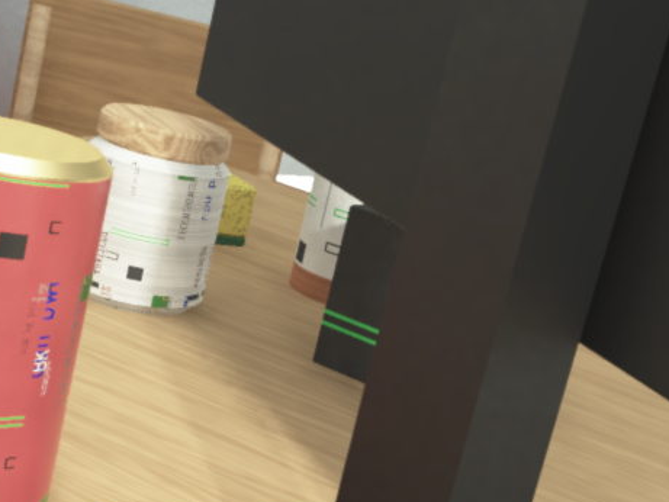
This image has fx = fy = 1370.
What's the z-distance of the jar at pixel (158, 208) from the camera?
=> I'd estimate 68 cm.
Is it pixel (192, 212) or pixel (469, 463) that's farther from the camera?
=> That's pixel (192, 212).
camera to pixel (550, 234) distance pls
=> Pixel (550, 234) sits about 32 cm away.
Find the distance between pixel (559, 434) and the camera.
=> The camera is 66 cm from pixel (559, 434).
Is the gap between the camera and pixel (109, 21) smaller than 470 cm?
=> Yes.
What depth does the camera see pixel (411, 3) at?
=> Estimated at 44 cm.
What distance is pixel (311, 87) from the camera at?
=> That's 50 cm.
